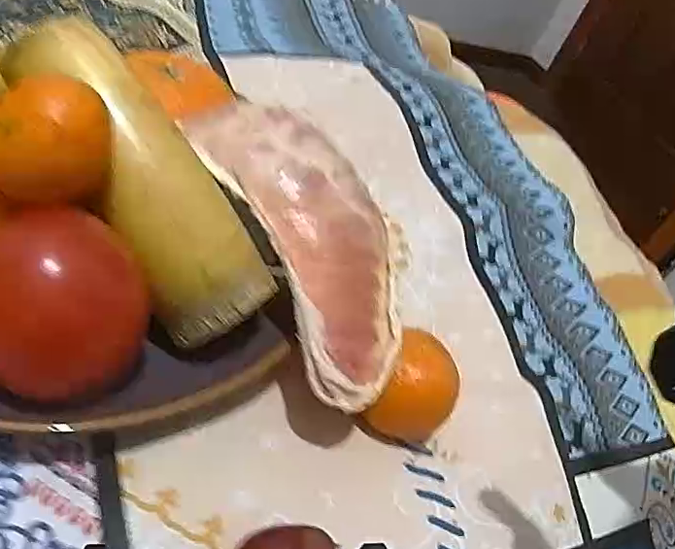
[request] Is the surface at <490, 70> farther from the camera than the surface at <312, 307>? Return JSON.
[reply] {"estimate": true}
[request] Please report the distance between the lens and the surface at <322, 84>. [inches] Return JSON.
[reply] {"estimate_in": 12.9}
[request] In this image, which is closer: the surface at <544, 185> or the surface at <590, 439>? Return JSON.
[reply] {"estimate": "surface at <590, 439>"}
